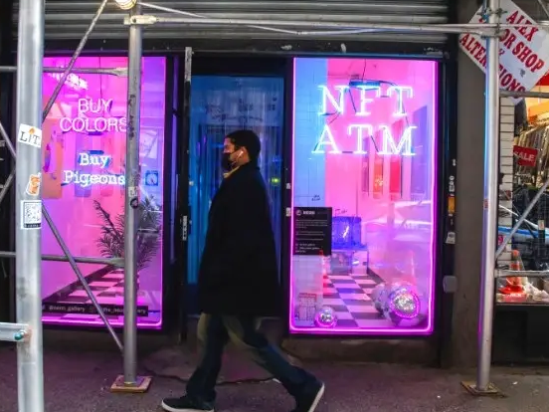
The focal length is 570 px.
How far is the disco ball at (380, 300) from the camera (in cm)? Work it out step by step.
Endpoints: (382, 282), (382, 315)
Physical span ≈ 31.7 cm
Apparent span = 315 - 282 = 33 px
Distance = focal length · physical span / apparent span = 570 · 31.7 / 33 = 547.5 cm
